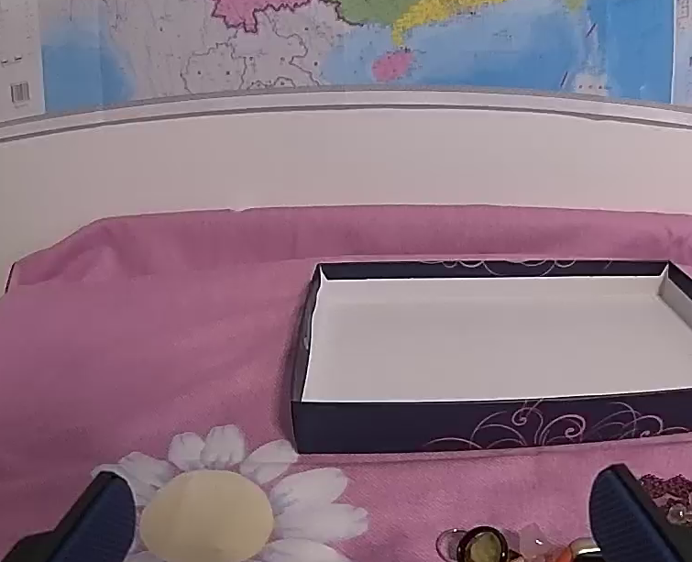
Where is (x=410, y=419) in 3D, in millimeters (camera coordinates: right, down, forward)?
(32, 68, 272)

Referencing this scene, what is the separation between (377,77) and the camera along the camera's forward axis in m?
0.492

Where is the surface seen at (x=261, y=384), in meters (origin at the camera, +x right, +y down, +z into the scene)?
(-0.052, 0.063, 0.339)

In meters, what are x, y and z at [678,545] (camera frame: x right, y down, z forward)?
(0.054, 0.043, 0.073)

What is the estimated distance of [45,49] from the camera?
0.492 metres

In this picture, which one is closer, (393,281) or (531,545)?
(531,545)

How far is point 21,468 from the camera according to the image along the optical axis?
259 millimetres

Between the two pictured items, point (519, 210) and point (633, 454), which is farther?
point (519, 210)

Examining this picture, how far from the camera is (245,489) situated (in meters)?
0.254

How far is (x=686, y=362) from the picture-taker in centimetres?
33.6

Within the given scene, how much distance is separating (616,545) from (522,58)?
1.556 ft

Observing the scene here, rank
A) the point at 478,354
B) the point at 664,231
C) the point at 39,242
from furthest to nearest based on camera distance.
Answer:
1. the point at 39,242
2. the point at 664,231
3. the point at 478,354

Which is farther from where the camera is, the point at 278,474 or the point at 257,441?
the point at 257,441

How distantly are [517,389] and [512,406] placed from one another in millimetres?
59

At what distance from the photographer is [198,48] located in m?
0.489

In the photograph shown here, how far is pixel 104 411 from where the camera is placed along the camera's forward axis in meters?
0.311

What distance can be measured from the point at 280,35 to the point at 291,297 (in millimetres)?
242

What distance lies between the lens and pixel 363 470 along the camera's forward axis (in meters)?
0.265

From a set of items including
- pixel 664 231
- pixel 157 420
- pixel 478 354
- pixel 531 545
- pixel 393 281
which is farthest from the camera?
pixel 664 231

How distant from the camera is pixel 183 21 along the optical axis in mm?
479

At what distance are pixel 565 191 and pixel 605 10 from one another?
7.28 inches

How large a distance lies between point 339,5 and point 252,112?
0.421 ft

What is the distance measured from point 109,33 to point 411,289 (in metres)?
0.383
